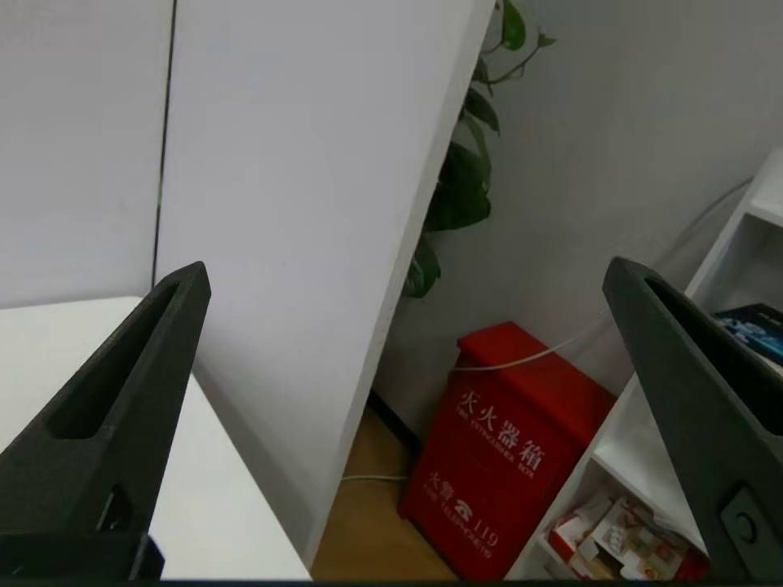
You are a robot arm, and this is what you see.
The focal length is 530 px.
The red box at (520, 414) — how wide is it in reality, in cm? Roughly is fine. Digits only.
32
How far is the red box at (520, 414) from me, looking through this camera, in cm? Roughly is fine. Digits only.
110
